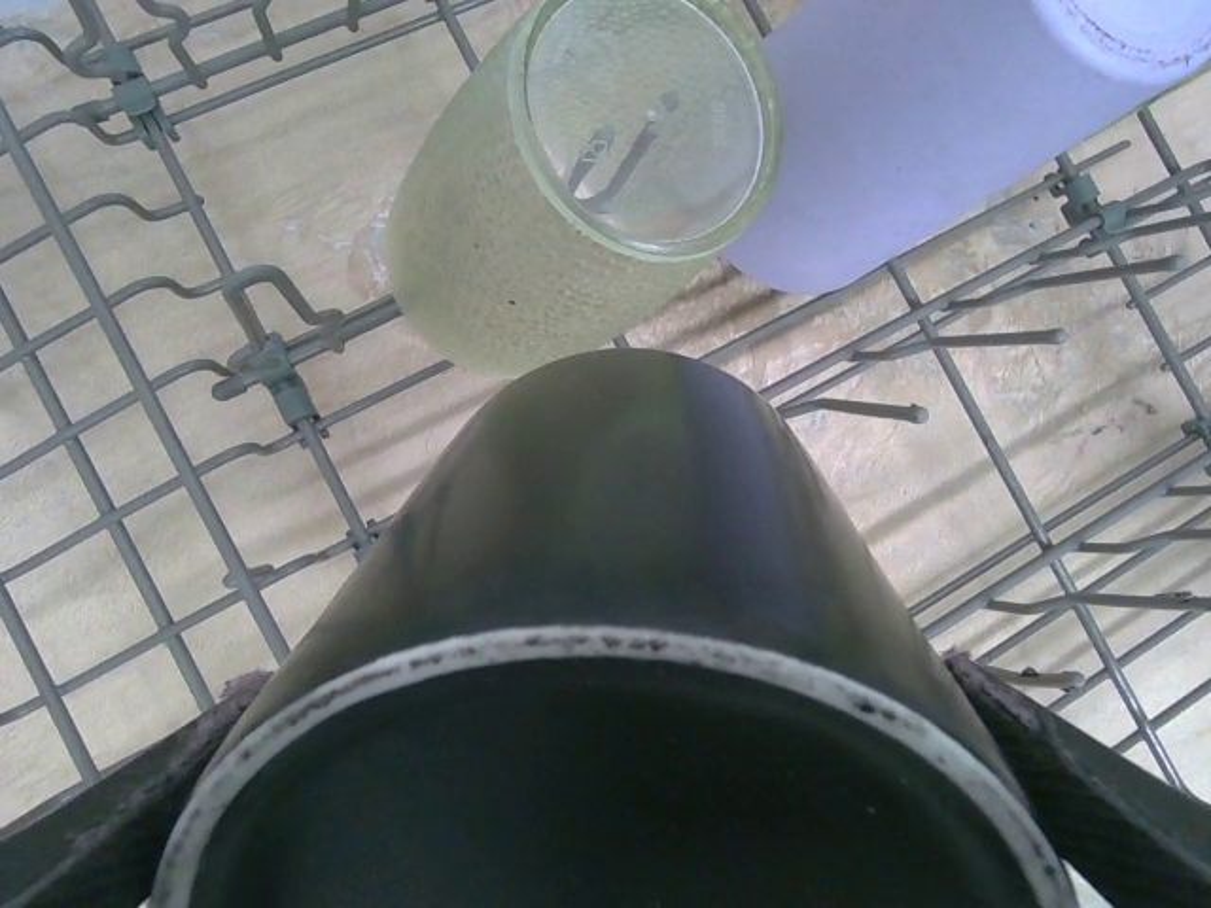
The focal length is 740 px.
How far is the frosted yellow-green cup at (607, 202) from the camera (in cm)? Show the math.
Physical size ≈ 5.9 cm
Edges: (475, 70), (685, 280)
Apparent size = sqrt((685 - 475)^2 + (280 - 70)^2) = 297 px
Distance = focal length * physical size / apparent size = 740 * 5.9 / 297 = 14.7 cm
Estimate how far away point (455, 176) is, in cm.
15.8
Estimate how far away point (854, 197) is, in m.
0.203
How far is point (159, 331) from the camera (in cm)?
27.4
